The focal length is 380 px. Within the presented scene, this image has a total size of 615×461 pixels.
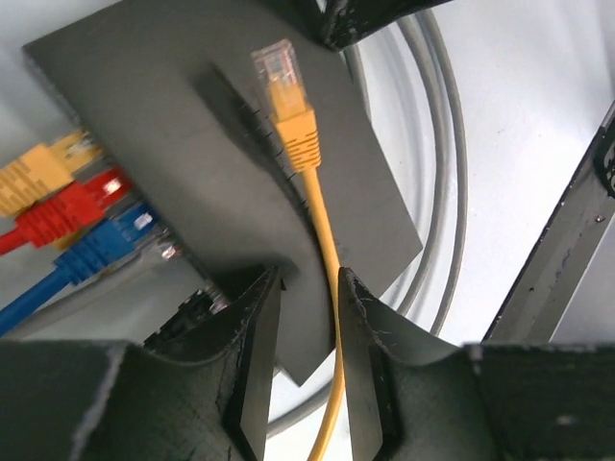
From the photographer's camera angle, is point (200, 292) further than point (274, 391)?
No

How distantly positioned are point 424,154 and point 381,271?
0.309 ft

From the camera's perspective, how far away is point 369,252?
18.5cm

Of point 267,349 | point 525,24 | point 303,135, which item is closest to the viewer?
point 267,349

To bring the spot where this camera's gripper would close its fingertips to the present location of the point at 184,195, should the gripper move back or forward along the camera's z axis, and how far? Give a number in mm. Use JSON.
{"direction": "back", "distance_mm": 20}

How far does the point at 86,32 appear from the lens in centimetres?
11.0

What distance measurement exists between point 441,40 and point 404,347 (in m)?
0.210

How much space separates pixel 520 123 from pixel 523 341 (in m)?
0.224

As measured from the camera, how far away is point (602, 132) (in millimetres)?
397

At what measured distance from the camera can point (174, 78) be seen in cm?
12.5

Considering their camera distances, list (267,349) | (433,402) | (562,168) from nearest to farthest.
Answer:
(433,402)
(267,349)
(562,168)

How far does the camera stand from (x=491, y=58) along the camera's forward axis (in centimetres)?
26.4

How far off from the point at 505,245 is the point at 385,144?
7.12 inches

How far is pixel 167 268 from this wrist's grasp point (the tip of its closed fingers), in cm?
6.4

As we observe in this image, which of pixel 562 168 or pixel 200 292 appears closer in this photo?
pixel 200 292

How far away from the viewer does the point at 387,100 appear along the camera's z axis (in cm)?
21.4

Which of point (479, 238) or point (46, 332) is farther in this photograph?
point (479, 238)

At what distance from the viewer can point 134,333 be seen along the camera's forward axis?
0.529 feet

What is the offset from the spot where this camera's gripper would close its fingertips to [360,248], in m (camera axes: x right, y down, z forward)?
(0.026, -0.011, 0.032)

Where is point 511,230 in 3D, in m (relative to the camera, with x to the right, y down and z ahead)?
(0.178, -0.003, 0.331)

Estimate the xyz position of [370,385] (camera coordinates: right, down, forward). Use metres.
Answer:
(0.010, 0.025, 0.060)

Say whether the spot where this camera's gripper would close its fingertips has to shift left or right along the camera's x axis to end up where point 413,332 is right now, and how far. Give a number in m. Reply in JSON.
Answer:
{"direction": "right", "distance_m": 0.025}

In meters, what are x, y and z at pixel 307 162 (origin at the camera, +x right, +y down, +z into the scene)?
(-0.001, -0.026, 0.136)

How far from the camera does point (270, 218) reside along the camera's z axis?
15.0 centimetres

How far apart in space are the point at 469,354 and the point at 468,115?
10.38 inches

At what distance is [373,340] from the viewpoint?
7.9cm
